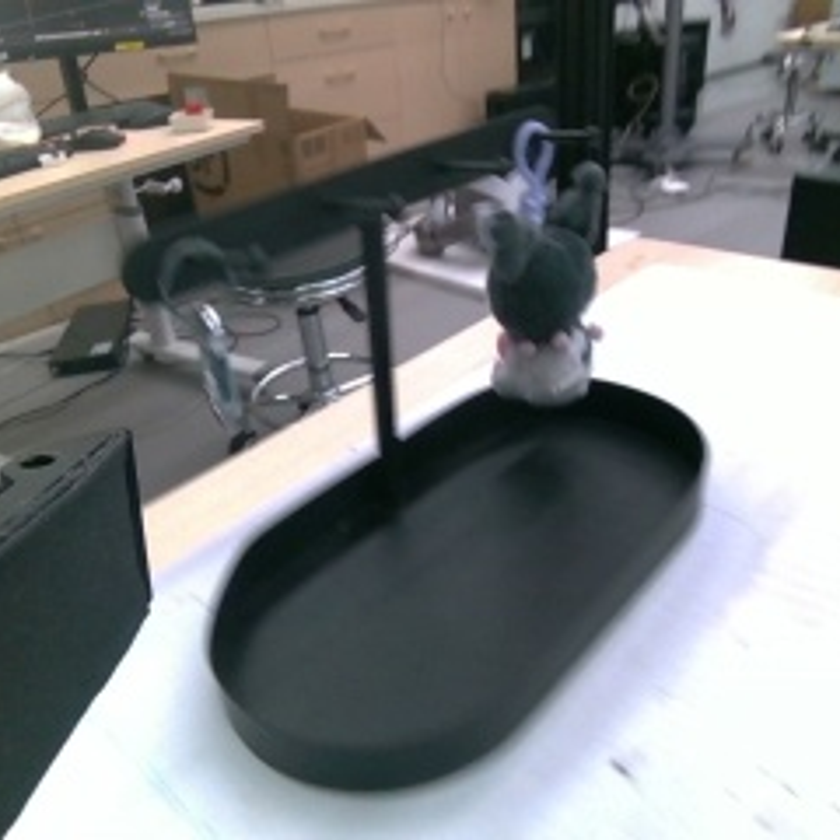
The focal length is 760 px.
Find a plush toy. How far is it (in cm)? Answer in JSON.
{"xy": [540, 271], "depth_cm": 39.4}
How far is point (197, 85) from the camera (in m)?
2.14
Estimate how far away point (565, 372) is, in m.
0.43
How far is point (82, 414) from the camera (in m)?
1.91
